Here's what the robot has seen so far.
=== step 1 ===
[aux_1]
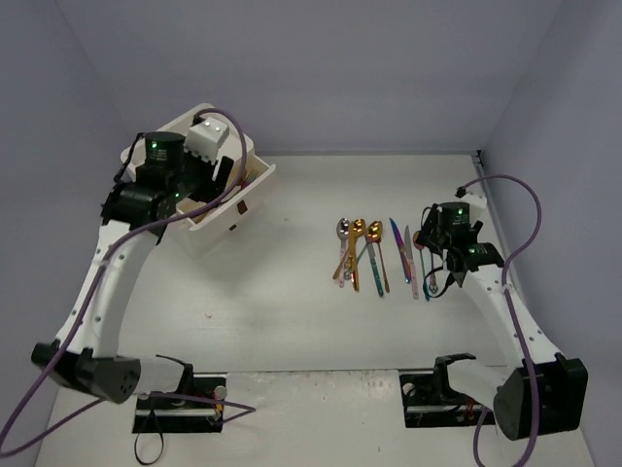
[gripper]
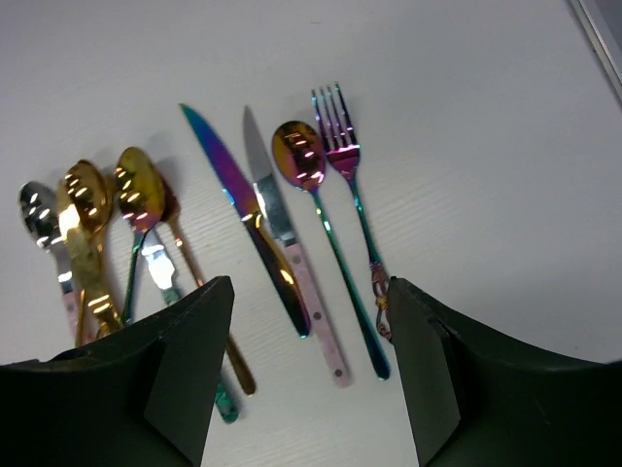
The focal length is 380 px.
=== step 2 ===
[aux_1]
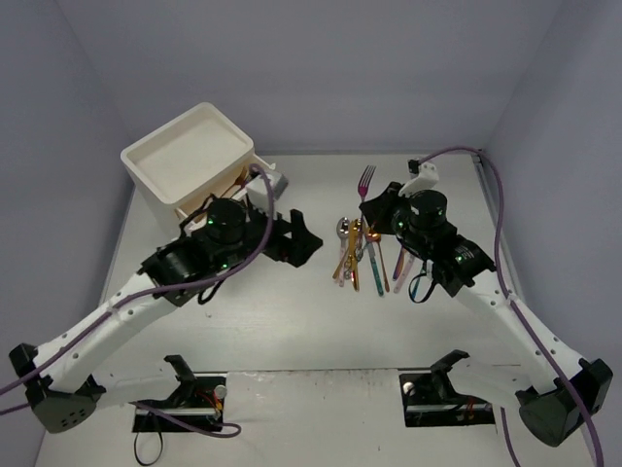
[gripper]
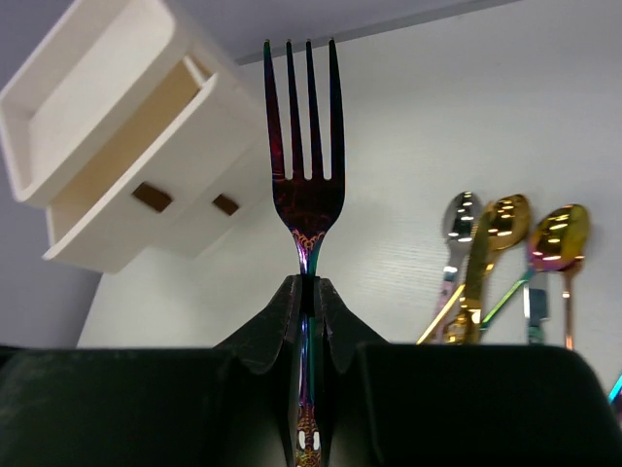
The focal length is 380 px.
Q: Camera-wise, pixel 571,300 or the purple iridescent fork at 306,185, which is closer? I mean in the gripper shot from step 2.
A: The purple iridescent fork at 306,185, it seems.
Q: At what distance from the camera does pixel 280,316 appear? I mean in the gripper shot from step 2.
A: 10.0 cm from the camera.
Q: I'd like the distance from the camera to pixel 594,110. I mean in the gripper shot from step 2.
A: It's roughly 38.4 cm from the lens.
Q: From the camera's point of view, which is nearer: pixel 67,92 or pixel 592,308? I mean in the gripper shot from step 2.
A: pixel 592,308
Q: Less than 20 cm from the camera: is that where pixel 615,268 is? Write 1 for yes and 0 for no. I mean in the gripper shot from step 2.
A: 0
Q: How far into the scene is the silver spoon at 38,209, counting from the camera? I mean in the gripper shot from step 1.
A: Maybe 30.7 cm.
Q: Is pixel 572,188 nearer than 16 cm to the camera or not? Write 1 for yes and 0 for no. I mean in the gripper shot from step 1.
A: 0
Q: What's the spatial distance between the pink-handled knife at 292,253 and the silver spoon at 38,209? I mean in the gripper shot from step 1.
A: It's about 21.0 cm.
